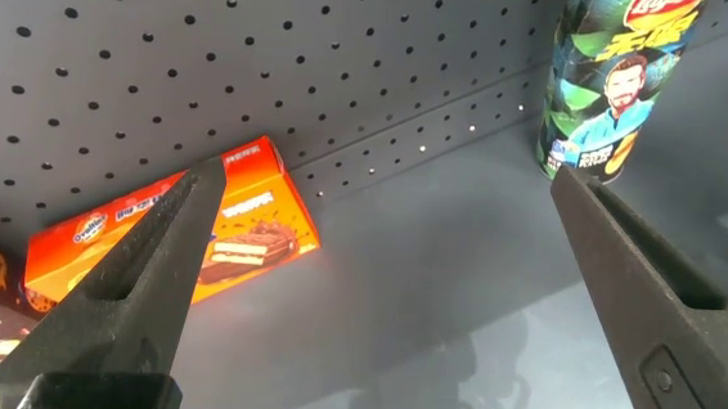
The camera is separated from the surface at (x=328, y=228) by 36.5 centimeters.
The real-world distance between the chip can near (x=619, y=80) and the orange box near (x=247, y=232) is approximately 27.3 centimeters.
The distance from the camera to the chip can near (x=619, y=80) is 27.1 centimeters.
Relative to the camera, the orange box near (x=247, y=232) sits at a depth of 31.0 centimeters.
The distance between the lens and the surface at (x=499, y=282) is 31.0 centimeters.
